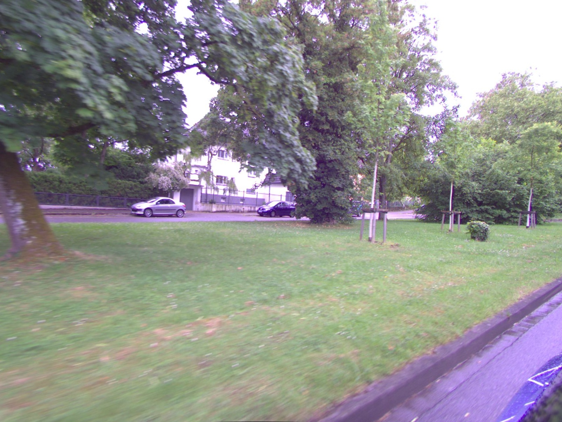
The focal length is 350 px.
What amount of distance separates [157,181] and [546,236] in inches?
967

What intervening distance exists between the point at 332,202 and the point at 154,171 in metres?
19.5

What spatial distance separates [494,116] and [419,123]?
29.5 meters

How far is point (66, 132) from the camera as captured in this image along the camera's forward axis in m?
6.76

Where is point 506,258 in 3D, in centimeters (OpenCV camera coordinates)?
(574, 116, 931)

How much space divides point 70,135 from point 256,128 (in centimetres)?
392

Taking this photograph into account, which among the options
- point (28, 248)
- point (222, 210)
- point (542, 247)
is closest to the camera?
point (28, 248)

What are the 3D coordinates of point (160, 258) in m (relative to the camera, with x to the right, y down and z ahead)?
(-2.54, 0.95, 7.20)

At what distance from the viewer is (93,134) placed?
9865mm

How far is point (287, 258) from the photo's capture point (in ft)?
25.5

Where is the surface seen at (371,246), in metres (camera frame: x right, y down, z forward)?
(2.57, 0.97, 10.15)

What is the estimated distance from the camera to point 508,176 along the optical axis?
28.0 meters

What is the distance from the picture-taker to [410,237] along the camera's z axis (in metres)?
14.1

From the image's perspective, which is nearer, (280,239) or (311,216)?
(280,239)

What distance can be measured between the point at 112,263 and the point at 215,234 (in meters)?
5.25

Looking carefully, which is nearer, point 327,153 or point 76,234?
point 76,234

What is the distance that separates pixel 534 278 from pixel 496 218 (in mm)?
23964

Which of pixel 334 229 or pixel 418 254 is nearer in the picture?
pixel 418 254

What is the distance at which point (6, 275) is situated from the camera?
4.80 metres

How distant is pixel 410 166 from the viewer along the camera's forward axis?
1071 inches

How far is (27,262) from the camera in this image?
17.7 feet

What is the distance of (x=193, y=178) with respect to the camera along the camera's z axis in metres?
35.7

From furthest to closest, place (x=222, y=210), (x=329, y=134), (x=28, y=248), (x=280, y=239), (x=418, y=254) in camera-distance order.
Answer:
(x=222, y=210) → (x=329, y=134) → (x=280, y=239) → (x=418, y=254) → (x=28, y=248)
